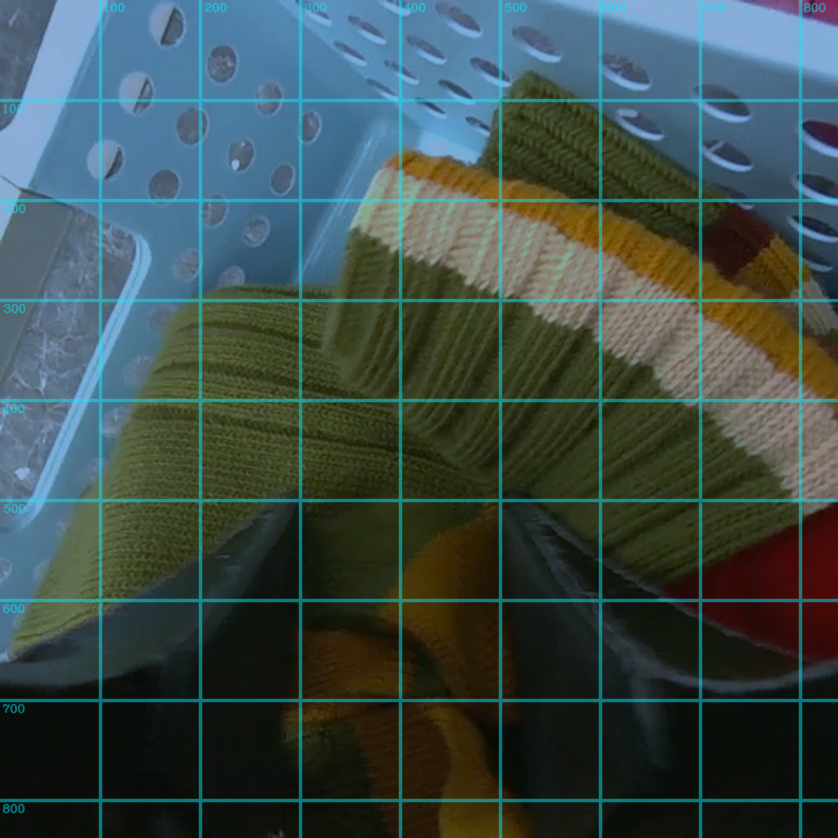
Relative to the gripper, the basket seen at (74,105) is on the left.
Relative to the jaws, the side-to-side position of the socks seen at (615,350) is 2.9 centimeters right.
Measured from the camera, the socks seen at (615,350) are 10.0 centimeters away.
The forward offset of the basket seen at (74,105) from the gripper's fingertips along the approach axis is 5.7 centimeters.
